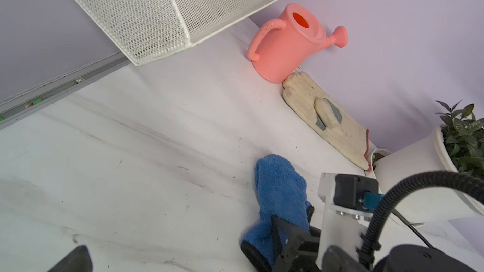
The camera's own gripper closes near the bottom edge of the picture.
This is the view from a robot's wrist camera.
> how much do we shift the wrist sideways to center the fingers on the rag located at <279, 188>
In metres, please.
right by 0.098 m
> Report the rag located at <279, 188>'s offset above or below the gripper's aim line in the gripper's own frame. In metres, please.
down by 0.134 m
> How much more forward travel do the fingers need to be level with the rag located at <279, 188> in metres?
0.196 m
